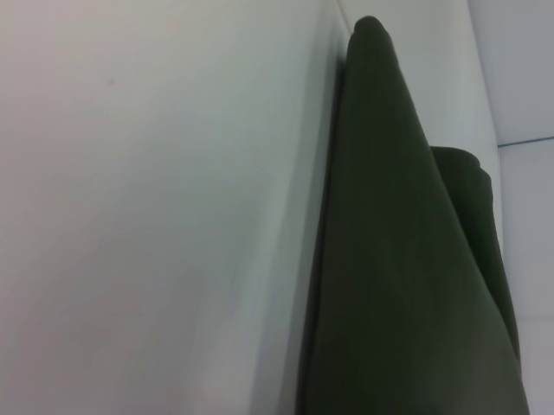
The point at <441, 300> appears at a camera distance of 210 millimetres.
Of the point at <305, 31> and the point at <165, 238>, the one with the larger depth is the point at <305, 31>.
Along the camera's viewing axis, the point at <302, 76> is 234 millimetres out.
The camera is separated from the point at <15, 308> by 99 millimetres.
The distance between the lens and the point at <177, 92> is 150 millimetres.
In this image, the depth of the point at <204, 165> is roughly 157 millimetres.
